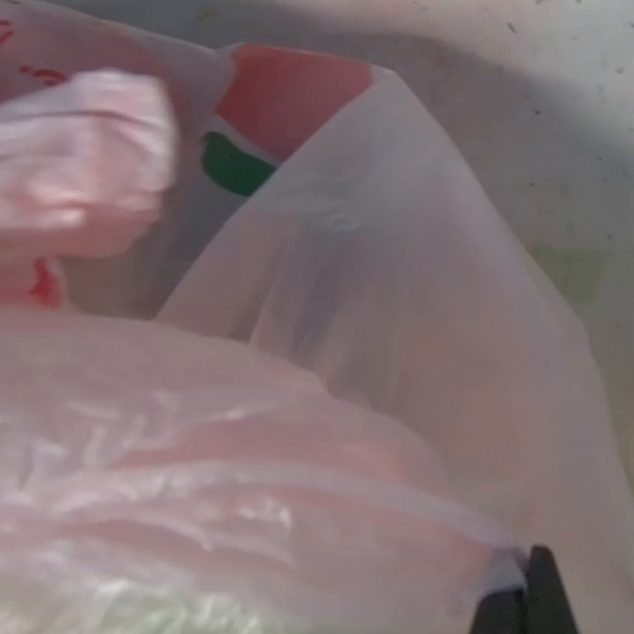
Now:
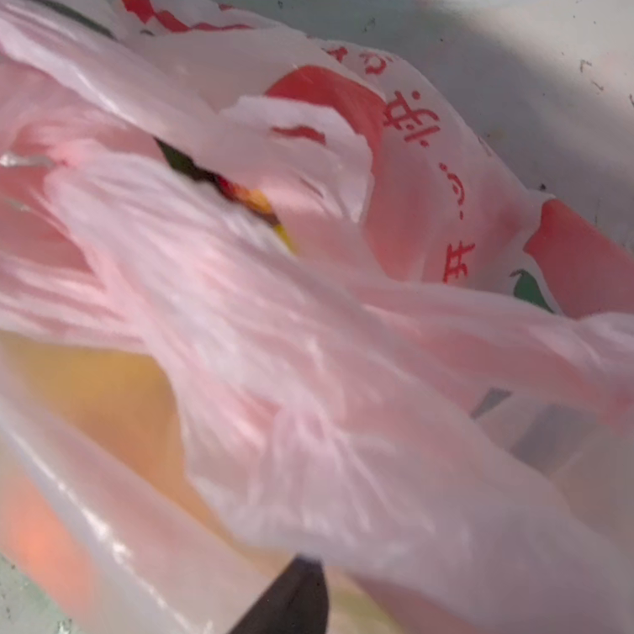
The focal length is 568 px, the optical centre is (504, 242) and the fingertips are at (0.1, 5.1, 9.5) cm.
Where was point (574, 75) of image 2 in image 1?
out of view
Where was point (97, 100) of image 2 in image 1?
out of view
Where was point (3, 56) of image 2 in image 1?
out of view
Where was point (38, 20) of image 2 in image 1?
out of view
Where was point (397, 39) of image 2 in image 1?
out of view
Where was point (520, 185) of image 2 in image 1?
[198, 49]
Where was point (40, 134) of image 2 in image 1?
out of view
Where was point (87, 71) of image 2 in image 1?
out of view
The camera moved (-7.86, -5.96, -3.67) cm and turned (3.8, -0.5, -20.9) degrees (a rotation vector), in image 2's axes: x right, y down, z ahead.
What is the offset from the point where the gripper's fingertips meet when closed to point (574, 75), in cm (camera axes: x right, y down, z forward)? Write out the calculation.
Match in image 1: out of view, so can't triangulate
Depth: about 28.5 cm
Right of the camera: about 3.5 cm
Down from the camera: about -7.9 cm
Offset = (right, down, depth) - fingertips = (3.5, -7.9, 28.5) - (0.1, 5.1, 9.5) = (3.4, -13.0, 19.0) cm
Would the fingertips close on that exact spot? no
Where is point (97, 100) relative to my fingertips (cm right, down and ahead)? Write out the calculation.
Match in image 1: out of view, so can't triangulate
Depth: about 11.5 cm
Right of the camera: about -8.3 cm
Down from the camera: about -2.7 cm
Offset = (right, down, depth) - fingertips = (-8.3, -2.7, 11.5) - (0.1, 5.1, 9.5) = (-8.4, -7.8, 2.0) cm
Would the fingertips close on that exact spot? no
